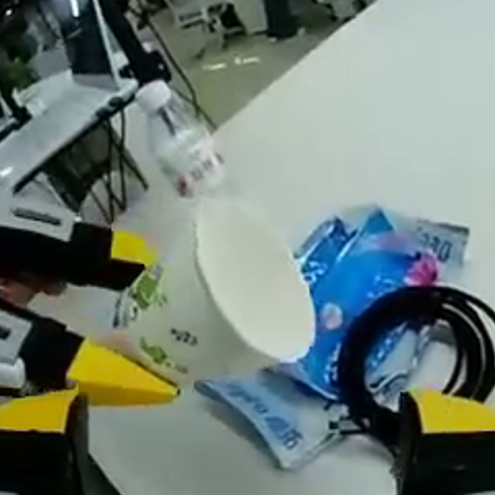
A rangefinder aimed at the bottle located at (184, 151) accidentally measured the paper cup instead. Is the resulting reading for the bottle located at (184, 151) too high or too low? Too low
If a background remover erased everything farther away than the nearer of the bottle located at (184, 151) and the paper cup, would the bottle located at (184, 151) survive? No
